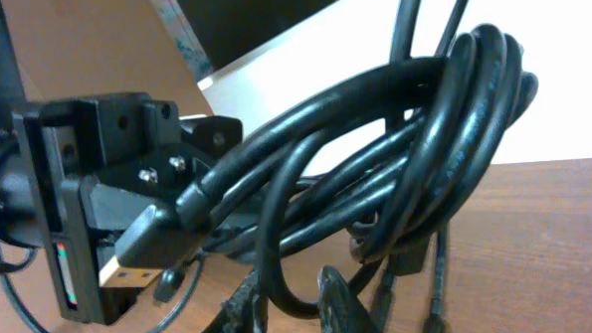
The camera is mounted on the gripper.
From the camera, how far is pixel 135,16?
A. 942 mm
B. 1500 mm
A

I need to know: is pixel 579,196 over 650 mm from the camera?
A. Yes
B. No
B

Who's farther from the camera here, pixel 197,105 or pixel 98,252?
A. pixel 197,105
B. pixel 98,252
A

